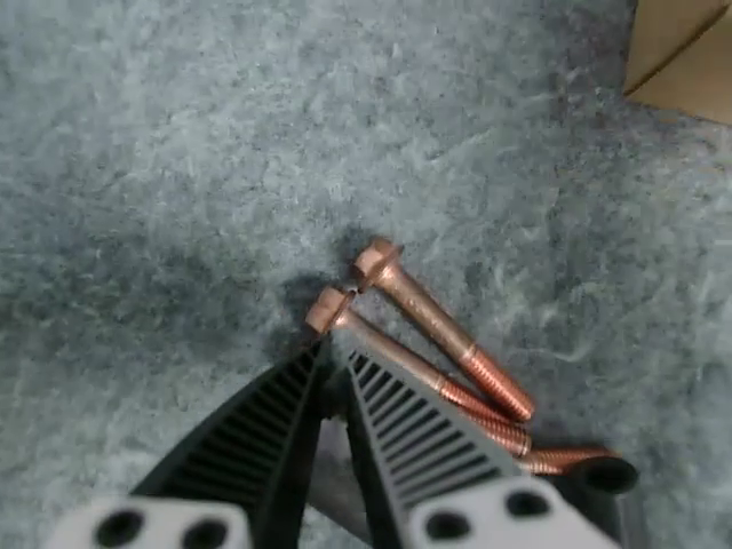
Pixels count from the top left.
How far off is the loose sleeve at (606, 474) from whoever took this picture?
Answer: ~16.0 centimeters
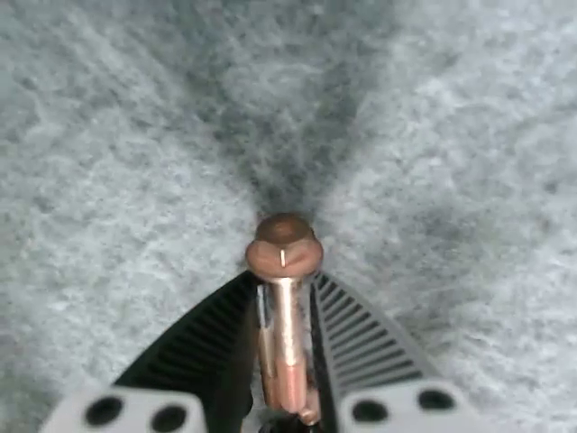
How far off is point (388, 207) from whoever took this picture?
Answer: ~13.2 centimeters
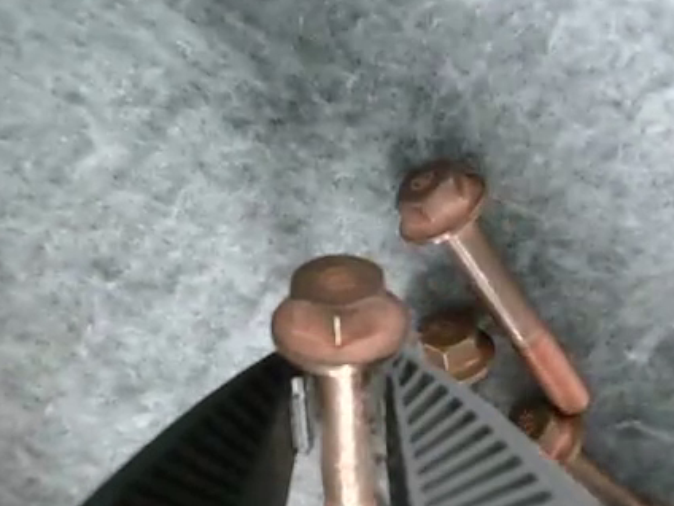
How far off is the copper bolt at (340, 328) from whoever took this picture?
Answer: ~11.0 centimeters
